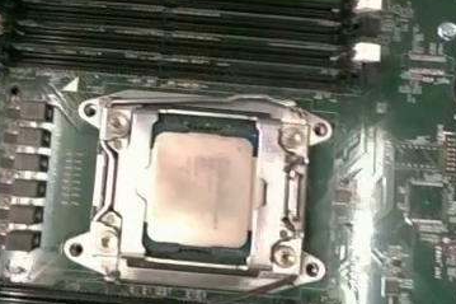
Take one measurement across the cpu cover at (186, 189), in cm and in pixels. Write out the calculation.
Real size ≈ 8.2 cm
Opposite edges: (96, 185), (304, 196)
Apparent size = √((304 - 96)² + (196 - 185)²) = 208 px
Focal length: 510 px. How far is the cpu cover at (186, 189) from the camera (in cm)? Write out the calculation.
Depth = focal length · real size / apparent size = 510 · 8.2 / 208 = 20.1 cm
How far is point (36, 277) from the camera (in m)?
0.199
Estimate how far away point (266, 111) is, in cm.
20.4
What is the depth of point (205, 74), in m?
0.206
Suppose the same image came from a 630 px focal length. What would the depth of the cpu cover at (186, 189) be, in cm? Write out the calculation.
Depth = focal length · real size / apparent size = 630 · 8.2 / 208 = 24.8 cm
